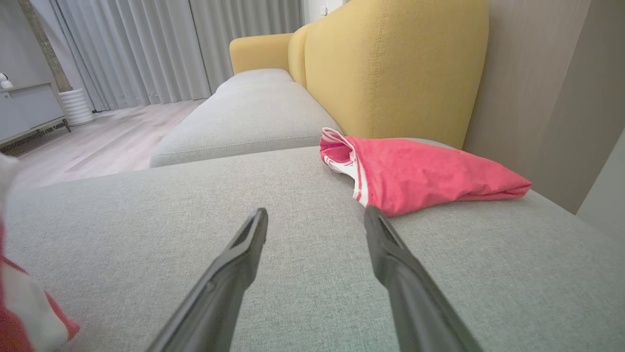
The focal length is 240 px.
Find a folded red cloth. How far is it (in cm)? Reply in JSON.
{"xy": [420, 173], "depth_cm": 29.1}
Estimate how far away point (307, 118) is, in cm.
74.4
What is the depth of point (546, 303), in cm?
18.1
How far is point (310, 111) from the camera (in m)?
0.808
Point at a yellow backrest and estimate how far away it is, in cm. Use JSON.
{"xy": [390, 69], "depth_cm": 54.2}
